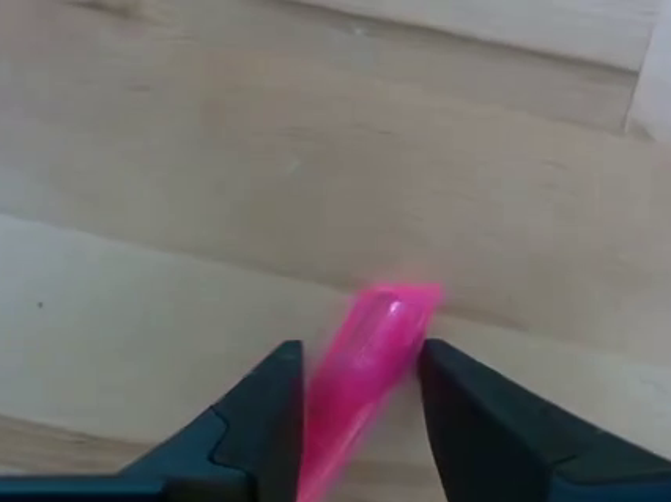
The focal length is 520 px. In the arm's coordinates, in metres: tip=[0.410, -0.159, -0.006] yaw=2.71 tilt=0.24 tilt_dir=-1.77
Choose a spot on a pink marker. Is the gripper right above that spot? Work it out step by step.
Pink marker: at (374, 351)
Where the gripper would land: (372, 365)
Offset right in the picture ≈ 0.001 m
Offset up in the picture ≈ 0.003 m
Picture right, in the arm's axes = (cos(yaw), sin(yaw)) = (cos(2.71), sin(2.71)) = (-0.908, 0.418)
Picture up, in the arm's axes = (-sin(yaw), cos(yaw)) = (-0.418, -0.908)
Move = offset right × picture right + offset up × picture up = 0.001 × (-0.908, 0.418) + 0.003 × (-0.418, -0.908) = (-0.002, -0.002) m
Target = tip + move = (0.410, -0.159) + (-0.002, -0.002) = (0.408, -0.161) m
Length of the move = √((-0.002)² + (-0.002)²) = 0.003 m
Lined up (within 0.02 m)? 0.003 < 0.02, so yes
